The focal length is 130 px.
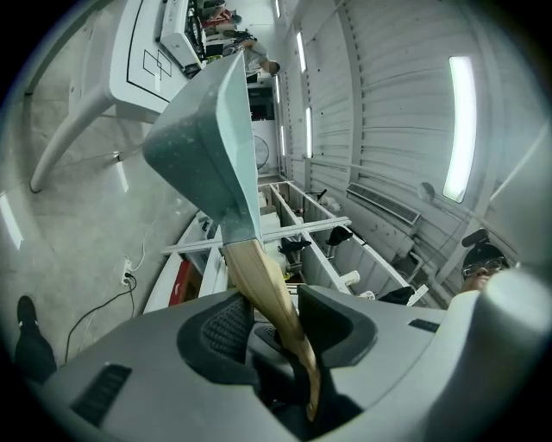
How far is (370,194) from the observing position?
166.1cm

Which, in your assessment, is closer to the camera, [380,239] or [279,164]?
[380,239]

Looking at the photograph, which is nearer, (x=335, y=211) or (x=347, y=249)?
(x=347, y=249)

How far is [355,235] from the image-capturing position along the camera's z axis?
111.4cm

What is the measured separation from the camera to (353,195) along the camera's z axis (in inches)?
79.69

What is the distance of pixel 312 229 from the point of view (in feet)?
4.247

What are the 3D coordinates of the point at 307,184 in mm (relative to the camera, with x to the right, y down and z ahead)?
(1125, -1281, 4336)

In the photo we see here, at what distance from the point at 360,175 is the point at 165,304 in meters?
3.178

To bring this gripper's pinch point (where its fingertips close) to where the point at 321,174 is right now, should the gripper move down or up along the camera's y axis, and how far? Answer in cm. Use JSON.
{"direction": "up", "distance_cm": 139.0}

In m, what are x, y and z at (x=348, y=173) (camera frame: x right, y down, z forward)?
(1.363, -0.875, 2.138)

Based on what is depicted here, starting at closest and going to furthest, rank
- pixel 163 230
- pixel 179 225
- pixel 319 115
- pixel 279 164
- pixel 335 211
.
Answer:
pixel 163 230, pixel 179 225, pixel 335 211, pixel 319 115, pixel 279 164

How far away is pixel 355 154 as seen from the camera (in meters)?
1.918

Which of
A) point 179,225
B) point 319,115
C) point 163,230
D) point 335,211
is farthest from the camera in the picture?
point 319,115

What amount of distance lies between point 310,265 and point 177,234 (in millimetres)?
1600

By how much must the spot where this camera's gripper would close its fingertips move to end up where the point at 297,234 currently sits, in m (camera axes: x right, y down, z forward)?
(0.220, 0.076, 1.160)

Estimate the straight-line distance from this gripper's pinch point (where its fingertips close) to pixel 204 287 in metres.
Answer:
0.907

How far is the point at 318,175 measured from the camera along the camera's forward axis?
144.89 inches

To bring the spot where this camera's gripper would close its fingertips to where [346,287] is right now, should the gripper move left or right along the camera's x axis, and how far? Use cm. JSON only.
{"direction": "right", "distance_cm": 43.2}

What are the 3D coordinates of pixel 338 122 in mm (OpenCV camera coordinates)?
(1339, -2092, 2193)

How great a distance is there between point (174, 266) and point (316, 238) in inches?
73.26

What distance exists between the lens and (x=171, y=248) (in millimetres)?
1136

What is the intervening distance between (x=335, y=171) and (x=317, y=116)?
1610mm

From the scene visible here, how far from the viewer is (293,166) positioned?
5.182 m

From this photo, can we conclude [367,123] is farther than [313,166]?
No

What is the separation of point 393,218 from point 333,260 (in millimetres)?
952

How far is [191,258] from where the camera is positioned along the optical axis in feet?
4.024

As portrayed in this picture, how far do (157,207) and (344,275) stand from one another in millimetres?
1882
